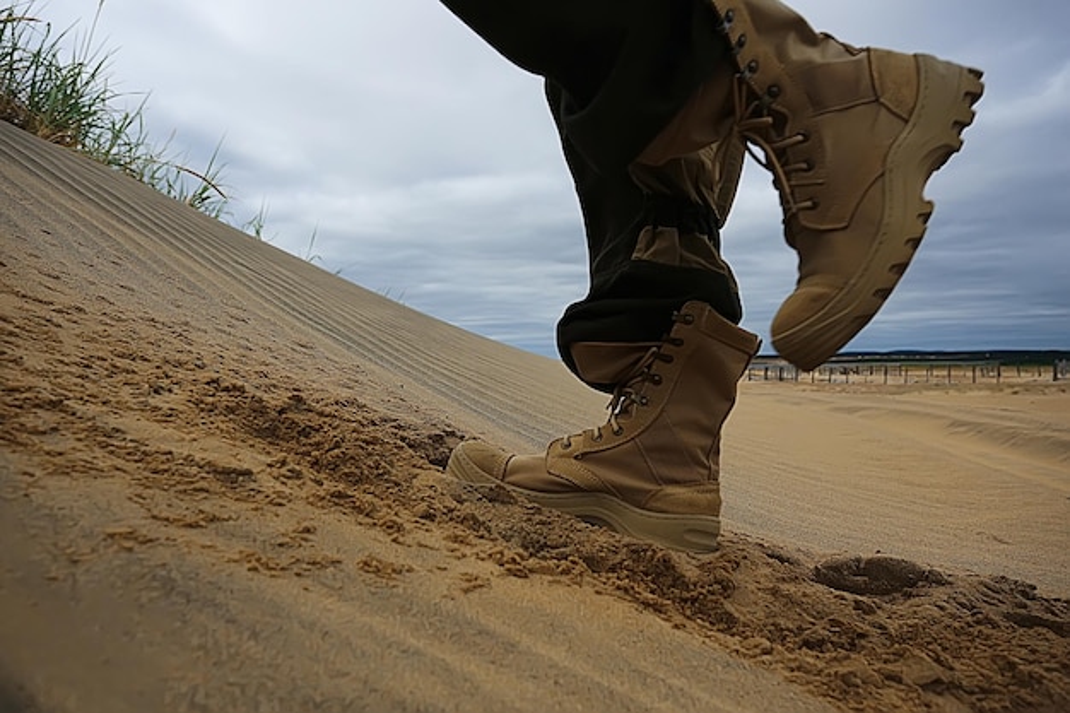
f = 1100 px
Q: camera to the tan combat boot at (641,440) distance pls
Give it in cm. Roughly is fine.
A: Around 117 centimeters
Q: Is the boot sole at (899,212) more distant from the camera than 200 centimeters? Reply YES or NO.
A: NO
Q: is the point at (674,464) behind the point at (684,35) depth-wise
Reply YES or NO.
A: YES
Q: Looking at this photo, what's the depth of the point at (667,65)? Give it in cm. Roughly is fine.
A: Around 98 centimeters
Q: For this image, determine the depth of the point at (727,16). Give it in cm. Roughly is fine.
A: Around 97 centimeters
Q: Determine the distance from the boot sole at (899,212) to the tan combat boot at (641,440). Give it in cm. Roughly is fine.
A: Around 36 centimeters
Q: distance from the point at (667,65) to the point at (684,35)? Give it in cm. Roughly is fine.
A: Around 3 centimeters
